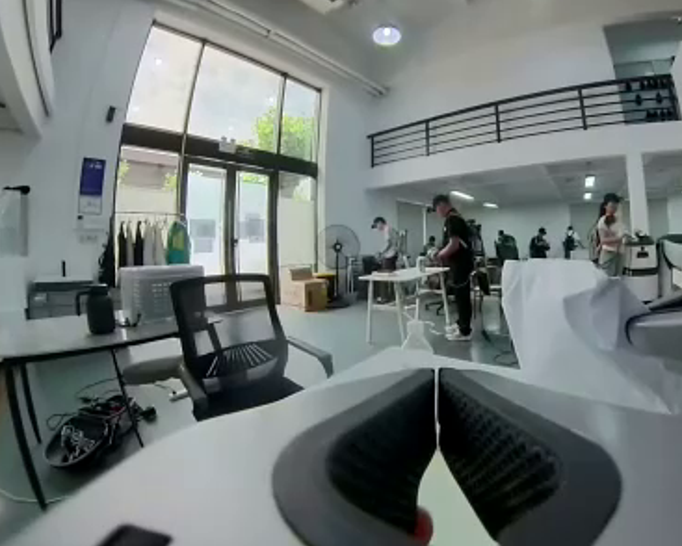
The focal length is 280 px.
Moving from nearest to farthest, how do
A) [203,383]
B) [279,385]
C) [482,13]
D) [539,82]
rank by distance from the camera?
[203,383] → [279,385] → [539,82] → [482,13]

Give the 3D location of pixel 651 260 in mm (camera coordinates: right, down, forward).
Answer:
(4106, -5, 2355)

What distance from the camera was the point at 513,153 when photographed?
166.52 inches

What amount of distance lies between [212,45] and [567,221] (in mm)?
8558

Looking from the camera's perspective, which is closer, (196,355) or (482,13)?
(196,355)

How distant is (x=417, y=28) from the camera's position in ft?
17.096

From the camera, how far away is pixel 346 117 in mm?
6291

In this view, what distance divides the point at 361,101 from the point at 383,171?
2.022 m

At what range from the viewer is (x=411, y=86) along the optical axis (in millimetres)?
5758

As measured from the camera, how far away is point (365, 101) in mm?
6611

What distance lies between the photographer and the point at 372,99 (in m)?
6.729

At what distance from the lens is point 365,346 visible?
3.346 meters

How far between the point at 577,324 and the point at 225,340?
1467mm

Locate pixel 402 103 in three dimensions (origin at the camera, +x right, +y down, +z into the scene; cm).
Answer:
(129.1, -412.1, 602.2)

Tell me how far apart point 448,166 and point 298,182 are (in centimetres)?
321.2

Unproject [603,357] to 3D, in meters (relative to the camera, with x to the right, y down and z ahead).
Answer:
(0.173, 0.067, 0.139)

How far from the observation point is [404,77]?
231.33 inches

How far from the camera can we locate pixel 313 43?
4.939 meters

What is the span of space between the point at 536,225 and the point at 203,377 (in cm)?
727.8

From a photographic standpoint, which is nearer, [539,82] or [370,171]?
[539,82]

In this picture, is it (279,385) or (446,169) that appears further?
(446,169)

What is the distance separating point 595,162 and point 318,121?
5922mm

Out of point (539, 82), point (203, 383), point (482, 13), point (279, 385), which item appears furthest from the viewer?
point (482, 13)
